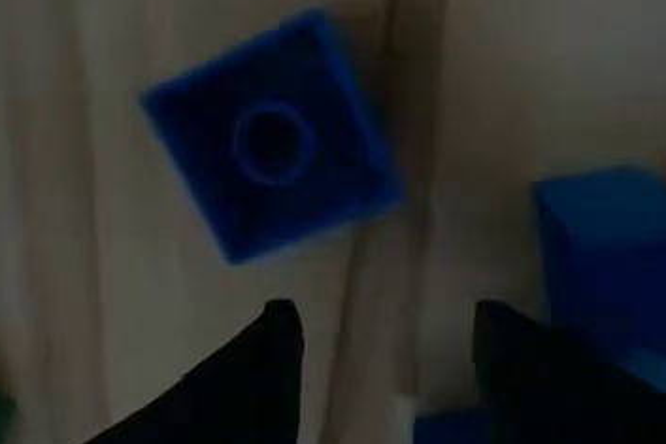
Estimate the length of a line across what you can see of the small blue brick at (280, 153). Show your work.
Actual span: about 3.4 cm
Opposite edges: (230, 51), (319, 230)
Span in the image = sqrt((319 - 230)^2 + (230 - 51)^2) = 200 px
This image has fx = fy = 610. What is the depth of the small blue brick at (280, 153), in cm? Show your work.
Depth = focal length * actual span / span in the image = 610 * 3.4 / 200 = 10.4 cm
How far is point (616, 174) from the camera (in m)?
0.111
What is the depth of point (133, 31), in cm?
11.7
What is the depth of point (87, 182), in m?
0.129
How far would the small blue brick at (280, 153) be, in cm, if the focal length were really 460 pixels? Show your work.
Depth = focal length * actual span / span in the image = 460 * 3.4 / 200 = 7.8 cm
